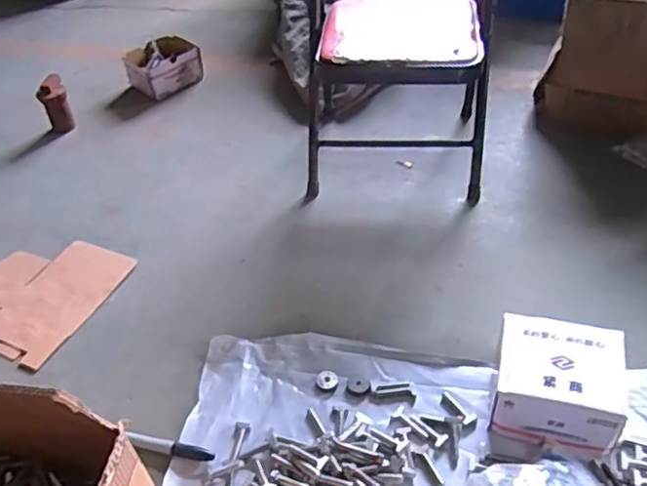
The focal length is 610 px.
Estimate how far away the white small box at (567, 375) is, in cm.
77.2
